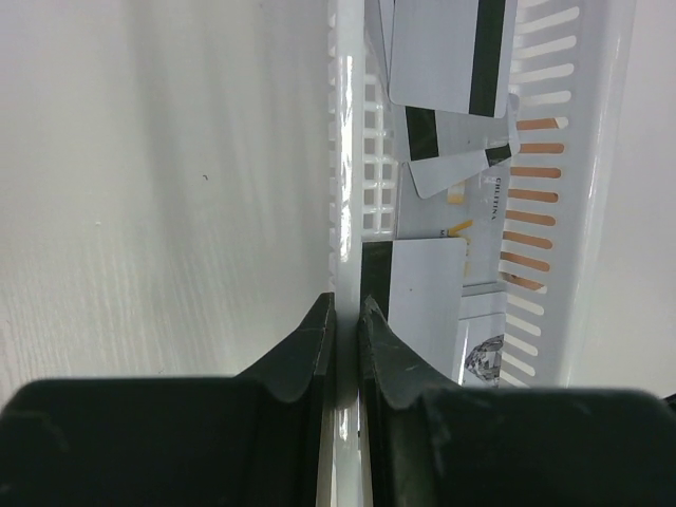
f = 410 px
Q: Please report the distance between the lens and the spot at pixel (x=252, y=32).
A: 22.1 cm
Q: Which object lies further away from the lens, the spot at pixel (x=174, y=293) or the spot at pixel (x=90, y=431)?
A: the spot at pixel (x=174, y=293)
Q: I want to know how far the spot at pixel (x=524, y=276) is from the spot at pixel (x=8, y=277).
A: 23.6 cm
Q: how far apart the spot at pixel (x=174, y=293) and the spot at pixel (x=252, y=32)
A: 14.6 cm
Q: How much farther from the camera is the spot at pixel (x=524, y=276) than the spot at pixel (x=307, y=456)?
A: 11.0 cm
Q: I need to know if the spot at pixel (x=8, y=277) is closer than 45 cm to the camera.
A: yes
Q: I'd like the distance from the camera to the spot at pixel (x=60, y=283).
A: 19.8 cm
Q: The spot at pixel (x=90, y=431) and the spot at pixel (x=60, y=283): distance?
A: 20.4 cm
